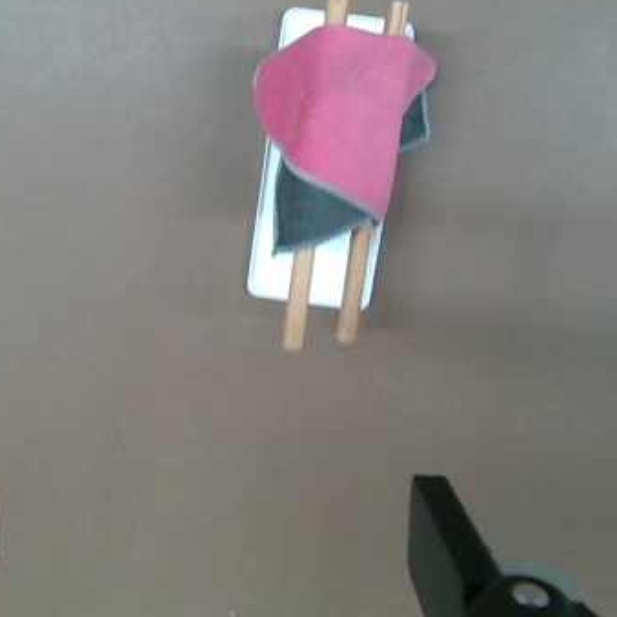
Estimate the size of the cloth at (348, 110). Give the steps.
Actual size ≈ 13.0 cm
Endpoints: (337, 26), (364, 221)
Size in the image = √((364 - 337)² + (221 - 26)²) = 197 px
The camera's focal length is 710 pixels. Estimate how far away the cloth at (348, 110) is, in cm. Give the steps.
Depth = focal length × actual size / size in the image = 710 × 13.0 / 197 = 46.9 cm
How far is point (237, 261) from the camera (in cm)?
61.4
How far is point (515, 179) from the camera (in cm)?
58.9
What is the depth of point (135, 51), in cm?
58.3
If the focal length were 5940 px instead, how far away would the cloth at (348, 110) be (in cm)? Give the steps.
Depth = focal length × actual size / size in the image = 5940 × 13.0 / 197 = 392.0 cm
